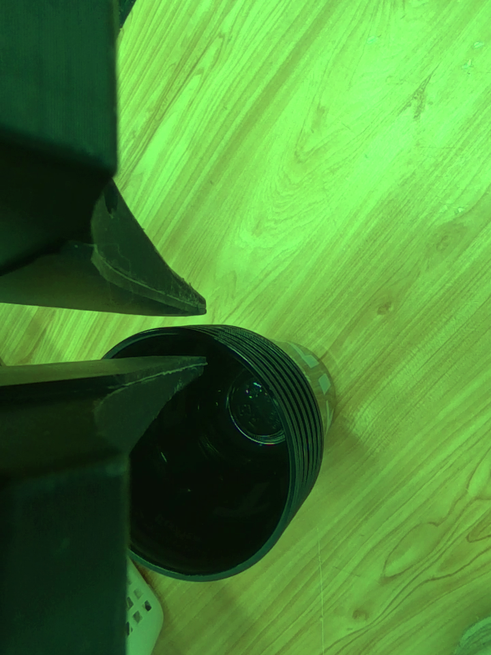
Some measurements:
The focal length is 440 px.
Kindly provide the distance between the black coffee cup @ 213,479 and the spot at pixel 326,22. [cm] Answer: 26 centimetres
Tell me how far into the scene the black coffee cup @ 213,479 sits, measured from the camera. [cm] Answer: 21 centimetres
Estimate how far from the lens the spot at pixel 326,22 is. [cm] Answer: 25 centimetres
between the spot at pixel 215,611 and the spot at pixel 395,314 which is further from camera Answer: the spot at pixel 215,611
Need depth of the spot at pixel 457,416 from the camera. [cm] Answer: 23 centimetres
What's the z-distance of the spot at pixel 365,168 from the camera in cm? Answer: 25 centimetres
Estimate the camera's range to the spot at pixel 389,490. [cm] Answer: 25 centimetres
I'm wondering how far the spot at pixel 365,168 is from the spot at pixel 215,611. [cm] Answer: 30 centimetres
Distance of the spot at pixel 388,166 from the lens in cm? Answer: 24 centimetres
